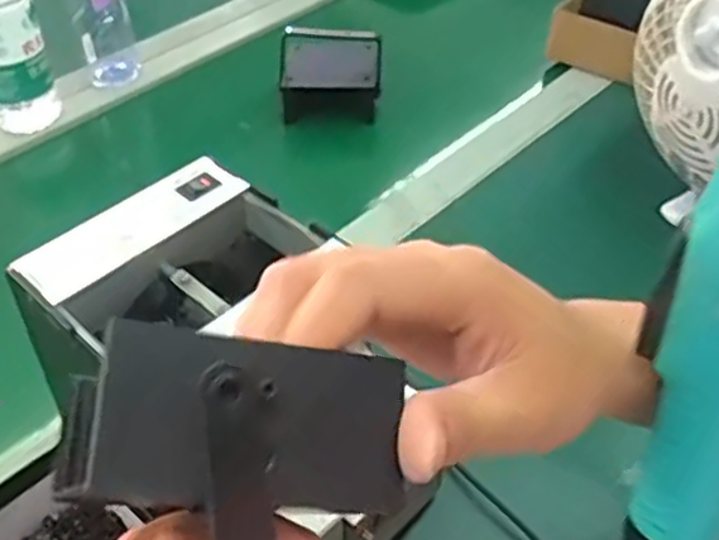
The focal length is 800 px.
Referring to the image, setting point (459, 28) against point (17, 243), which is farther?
point (459, 28)

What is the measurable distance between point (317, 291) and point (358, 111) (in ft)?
1.799

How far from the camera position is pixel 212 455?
18.6cm

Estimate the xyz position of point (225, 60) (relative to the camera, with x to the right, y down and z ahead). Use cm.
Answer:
(-14.4, -22.5, 84.4)

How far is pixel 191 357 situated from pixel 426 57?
3.437ft

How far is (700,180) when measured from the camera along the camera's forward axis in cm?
59.0

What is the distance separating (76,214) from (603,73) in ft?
1.871

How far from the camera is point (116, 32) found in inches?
30.73

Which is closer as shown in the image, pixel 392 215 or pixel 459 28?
pixel 392 215

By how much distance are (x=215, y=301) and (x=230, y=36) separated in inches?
25.08

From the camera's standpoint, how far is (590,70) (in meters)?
0.810

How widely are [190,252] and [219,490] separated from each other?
0.242 m

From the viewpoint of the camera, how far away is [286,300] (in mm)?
227

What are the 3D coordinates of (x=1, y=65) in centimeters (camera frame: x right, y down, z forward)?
(-31.4, -18.0, 67.9)

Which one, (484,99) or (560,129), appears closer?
(560,129)

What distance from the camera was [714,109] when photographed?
53.5 cm

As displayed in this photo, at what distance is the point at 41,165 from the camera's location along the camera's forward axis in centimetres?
77.0

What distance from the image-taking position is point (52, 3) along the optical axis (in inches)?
29.45

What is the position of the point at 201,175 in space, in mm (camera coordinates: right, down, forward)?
(-84, -51, 422)

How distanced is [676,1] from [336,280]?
17.27 inches

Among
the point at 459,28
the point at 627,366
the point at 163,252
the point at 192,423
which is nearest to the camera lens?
the point at 192,423

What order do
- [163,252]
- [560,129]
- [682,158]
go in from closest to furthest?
[163,252]
[682,158]
[560,129]

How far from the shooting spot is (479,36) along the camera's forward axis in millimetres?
1206
